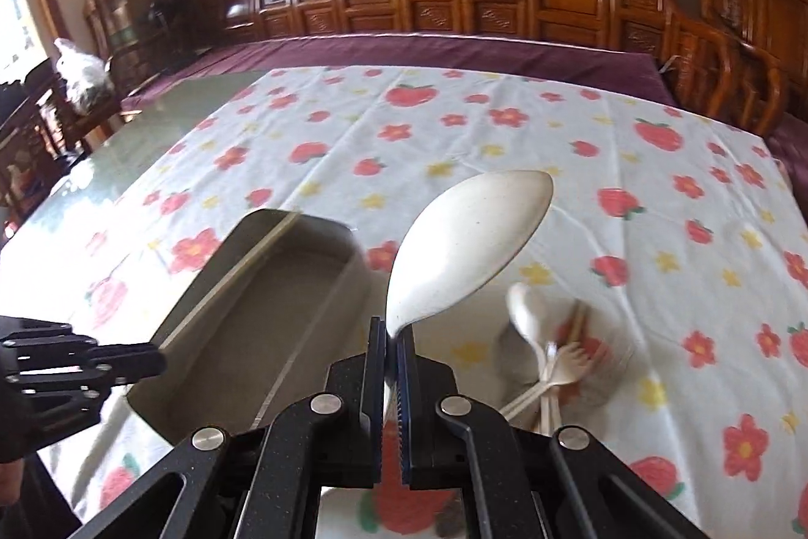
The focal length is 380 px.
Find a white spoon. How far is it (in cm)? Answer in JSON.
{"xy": [468, 235], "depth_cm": 10.3}
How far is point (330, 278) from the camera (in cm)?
32.8
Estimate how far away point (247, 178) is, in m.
0.465
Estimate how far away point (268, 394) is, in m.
0.259
